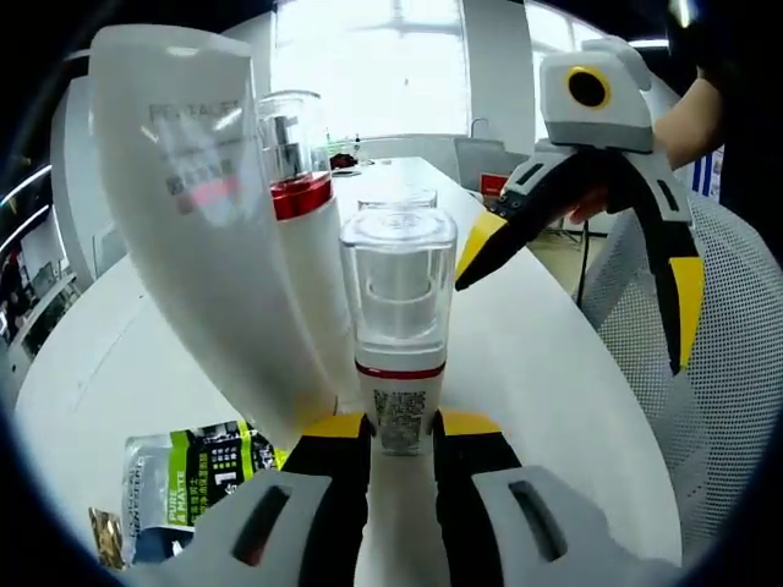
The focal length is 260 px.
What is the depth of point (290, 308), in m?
0.080
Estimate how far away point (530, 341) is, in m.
0.189
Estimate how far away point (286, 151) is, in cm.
8.2
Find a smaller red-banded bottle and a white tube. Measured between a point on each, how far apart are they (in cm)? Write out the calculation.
Smaller red-banded bottle: at (398, 250), depth: about 5.5 cm
White tube: at (191, 208), depth: about 3.8 cm
Gap across the image: about 4.3 cm
Depth gap = 5.5 - 3.8 = 1.7 cm
Total distance = sqrt(gap across the image^2 + depth gap^2) = sqrt(4.3^2 + 1.7^2) = 4.6 cm
